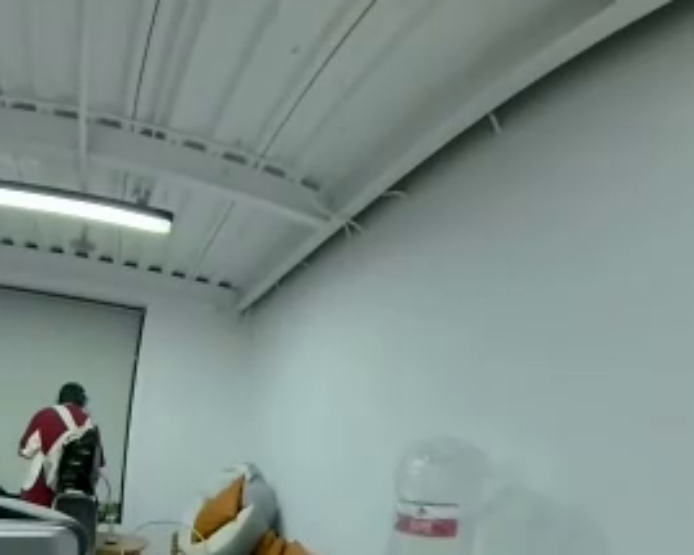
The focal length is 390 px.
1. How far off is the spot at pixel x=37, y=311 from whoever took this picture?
approx. 11 ft
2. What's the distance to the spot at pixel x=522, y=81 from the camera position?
approx. 5 ft
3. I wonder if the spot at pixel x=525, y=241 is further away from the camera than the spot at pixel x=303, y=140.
no
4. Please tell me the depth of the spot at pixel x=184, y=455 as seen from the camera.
approx. 11 ft
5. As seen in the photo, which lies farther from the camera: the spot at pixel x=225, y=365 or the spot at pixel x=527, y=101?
the spot at pixel x=225, y=365
